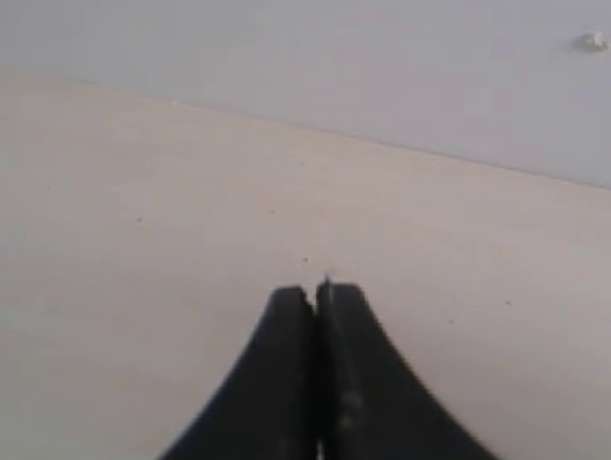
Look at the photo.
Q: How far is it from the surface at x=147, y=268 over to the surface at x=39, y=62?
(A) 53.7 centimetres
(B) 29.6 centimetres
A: B
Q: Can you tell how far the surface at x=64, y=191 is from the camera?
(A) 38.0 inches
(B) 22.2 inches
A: B
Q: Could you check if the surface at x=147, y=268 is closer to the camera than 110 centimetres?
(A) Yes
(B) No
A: A
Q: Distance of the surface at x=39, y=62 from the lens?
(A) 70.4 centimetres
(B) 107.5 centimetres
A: A
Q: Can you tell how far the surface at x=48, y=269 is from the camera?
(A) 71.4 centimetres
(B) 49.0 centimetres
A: B
